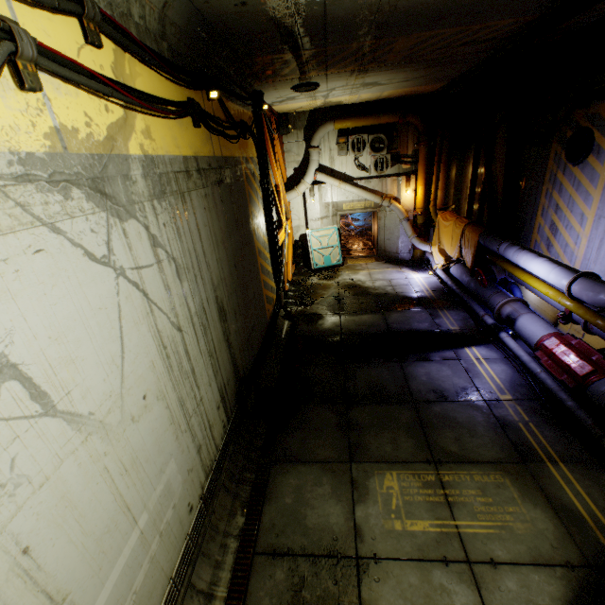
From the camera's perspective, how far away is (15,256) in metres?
2.00

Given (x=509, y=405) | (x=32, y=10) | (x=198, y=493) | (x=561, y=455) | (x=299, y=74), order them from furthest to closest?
1. (x=299, y=74)
2. (x=509, y=405)
3. (x=561, y=455)
4. (x=198, y=493)
5. (x=32, y=10)

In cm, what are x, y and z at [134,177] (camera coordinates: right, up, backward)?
(-181, 135, -326)

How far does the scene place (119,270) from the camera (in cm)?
295

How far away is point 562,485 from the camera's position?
4871 mm

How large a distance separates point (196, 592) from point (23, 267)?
444 centimetres

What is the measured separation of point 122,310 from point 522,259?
907cm

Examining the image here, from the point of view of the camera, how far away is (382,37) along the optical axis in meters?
5.91

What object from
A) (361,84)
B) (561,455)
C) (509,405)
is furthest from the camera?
(361,84)

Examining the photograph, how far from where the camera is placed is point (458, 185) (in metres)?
14.3

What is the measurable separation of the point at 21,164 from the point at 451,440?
23.2 ft

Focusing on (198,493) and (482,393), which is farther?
(482,393)

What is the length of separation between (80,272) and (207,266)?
2512 mm

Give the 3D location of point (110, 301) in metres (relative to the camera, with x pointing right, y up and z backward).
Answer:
(-1.78, 0.01, -2.80)

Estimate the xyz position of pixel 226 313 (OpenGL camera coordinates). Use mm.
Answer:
(-1432, -205, -5691)

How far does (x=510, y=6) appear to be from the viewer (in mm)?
5160

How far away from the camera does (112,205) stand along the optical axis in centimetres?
290

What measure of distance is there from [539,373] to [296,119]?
13298 millimetres

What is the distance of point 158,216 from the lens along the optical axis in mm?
3654

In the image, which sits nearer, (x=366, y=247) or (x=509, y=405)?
(x=509, y=405)

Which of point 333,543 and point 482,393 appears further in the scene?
point 482,393

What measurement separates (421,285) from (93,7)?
39.9 feet

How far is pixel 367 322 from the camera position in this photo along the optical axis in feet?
33.4
